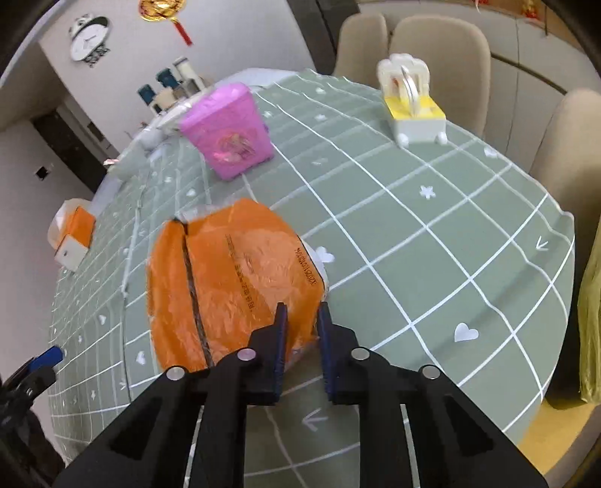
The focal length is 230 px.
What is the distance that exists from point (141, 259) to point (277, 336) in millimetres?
248

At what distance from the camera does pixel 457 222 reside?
0.456 ft

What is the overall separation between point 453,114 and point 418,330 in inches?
30.57

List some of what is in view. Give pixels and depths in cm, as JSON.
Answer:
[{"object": "green checked tablecloth", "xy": [432, 263], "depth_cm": 13.2}, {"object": "orange wrapper", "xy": [226, 277], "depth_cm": 12.4}]

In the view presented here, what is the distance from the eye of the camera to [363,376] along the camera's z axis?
0.070 m

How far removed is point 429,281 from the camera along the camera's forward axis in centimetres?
12.8

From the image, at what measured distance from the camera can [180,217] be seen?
0.254 m

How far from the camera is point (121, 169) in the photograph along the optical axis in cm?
42.7

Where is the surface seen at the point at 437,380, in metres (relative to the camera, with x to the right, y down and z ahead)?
(0.046, 0.043, 0.060)

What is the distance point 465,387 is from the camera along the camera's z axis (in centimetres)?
8.7

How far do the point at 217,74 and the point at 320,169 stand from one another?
1860 millimetres

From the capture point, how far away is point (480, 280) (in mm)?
114

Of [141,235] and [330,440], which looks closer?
[330,440]

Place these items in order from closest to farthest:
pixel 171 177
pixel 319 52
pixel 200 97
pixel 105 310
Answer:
pixel 105 310 < pixel 171 177 < pixel 200 97 < pixel 319 52

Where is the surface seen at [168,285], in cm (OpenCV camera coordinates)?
(-8.1, 2.0, 12.4)

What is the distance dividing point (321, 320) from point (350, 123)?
236 mm

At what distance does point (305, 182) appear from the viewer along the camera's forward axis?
0.209 meters

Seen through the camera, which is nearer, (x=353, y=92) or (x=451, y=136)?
(x=451, y=136)
